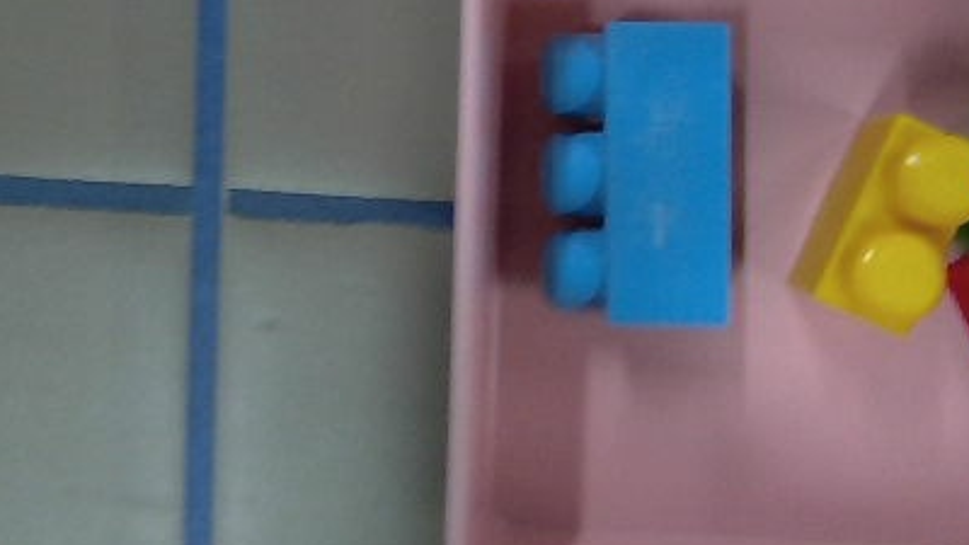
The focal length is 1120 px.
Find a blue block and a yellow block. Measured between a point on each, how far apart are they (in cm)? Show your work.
Blue block: pixel (652, 173), depth ~ 34.9 cm
Yellow block: pixel (912, 182), depth ~ 33.1 cm
Offset across the image ~ 7.4 cm
Depth offset = 34.9 - 33.1 = 1.8 cm
Total distance = sqrt(offset across the image**2 + depth offset**2) = sqrt(7.4**2 + 1.8**2) = 7.6 cm
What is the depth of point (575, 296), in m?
0.353
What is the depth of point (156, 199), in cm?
38.6
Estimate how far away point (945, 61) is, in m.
0.381
